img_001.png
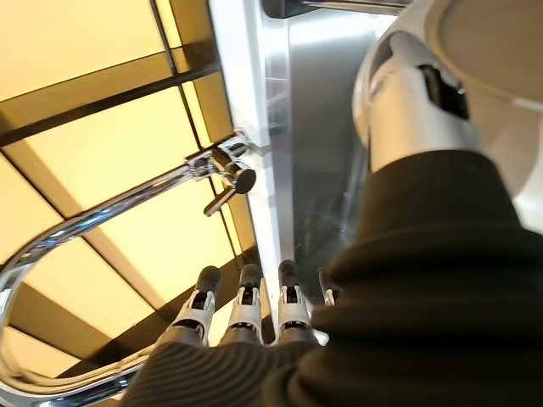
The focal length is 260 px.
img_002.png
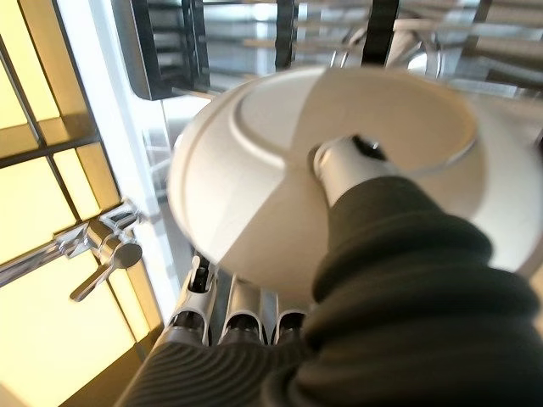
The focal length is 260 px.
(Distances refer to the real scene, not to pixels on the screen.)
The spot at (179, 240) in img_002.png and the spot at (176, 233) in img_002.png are 1.7 centimetres apart.
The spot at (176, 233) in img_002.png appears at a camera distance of 44.1 centimetres.
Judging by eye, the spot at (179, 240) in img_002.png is 45.0 centimetres from the camera.
